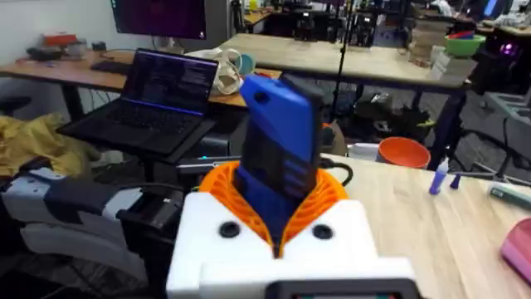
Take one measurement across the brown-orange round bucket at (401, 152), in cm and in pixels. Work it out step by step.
Physical size ~ 15.1 cm
Edge pixels: (378, 147), (430, 156)
Size in the image = sqrt((430 - 378)**2 + (156 - 147)**2) = 53 px
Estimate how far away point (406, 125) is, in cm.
233.4
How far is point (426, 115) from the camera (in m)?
2.41
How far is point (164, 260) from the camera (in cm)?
35.4
